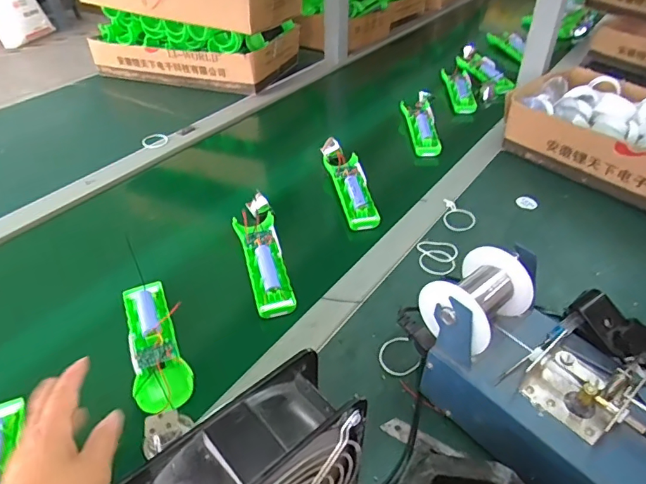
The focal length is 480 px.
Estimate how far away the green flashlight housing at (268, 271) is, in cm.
57.5
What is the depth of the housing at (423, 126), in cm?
84.5
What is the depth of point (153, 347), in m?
0.47
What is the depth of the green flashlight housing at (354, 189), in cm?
70.8
